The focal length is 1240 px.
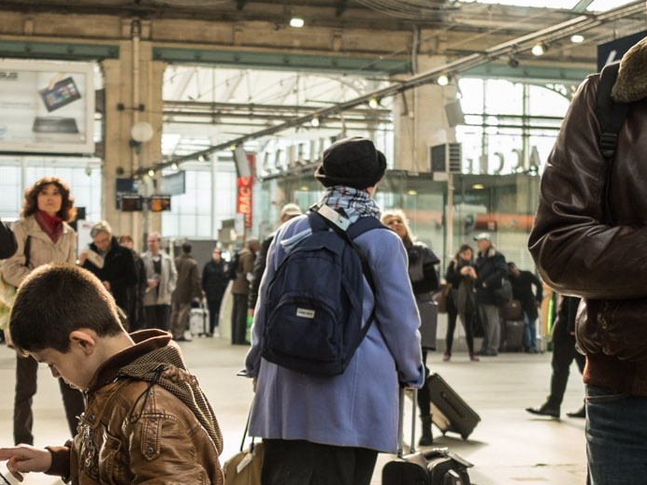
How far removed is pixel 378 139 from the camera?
34649 millimetres

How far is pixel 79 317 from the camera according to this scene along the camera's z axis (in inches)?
94.6

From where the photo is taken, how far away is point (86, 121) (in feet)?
68.8

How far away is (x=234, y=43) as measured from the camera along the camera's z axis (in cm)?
2478

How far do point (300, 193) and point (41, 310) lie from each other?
1888cm

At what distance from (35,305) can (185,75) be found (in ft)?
113

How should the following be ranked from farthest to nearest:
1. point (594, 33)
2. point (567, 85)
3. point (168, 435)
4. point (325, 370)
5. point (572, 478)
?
1. point (567, 85)
2. point (594, 33)
3. point (572, 478)
4. point (325, 370)
5. point (168, 435)

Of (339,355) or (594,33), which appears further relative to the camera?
(594,33)

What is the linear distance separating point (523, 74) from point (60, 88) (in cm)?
1087

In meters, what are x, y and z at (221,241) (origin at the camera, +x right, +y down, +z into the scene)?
(-2.44, -0.02, 29.27)

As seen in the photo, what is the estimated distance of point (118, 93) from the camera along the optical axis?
24112mm

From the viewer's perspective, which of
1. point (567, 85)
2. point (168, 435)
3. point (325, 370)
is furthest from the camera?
point (567, 85)

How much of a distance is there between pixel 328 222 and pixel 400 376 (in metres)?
0.62

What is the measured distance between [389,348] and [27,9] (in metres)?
20.2

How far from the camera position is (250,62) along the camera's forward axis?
24.9 meters

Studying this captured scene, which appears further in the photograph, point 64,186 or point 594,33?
point 594,33

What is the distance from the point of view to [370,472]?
4464 mm

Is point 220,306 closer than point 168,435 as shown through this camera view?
No

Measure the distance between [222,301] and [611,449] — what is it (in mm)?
18509

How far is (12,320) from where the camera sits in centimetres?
241

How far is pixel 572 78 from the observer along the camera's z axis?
2739 centimetres

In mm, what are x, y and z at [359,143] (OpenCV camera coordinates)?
(126, -356, 4507)

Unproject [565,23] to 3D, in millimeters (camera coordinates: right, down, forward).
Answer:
(3142, -2853, 16595)
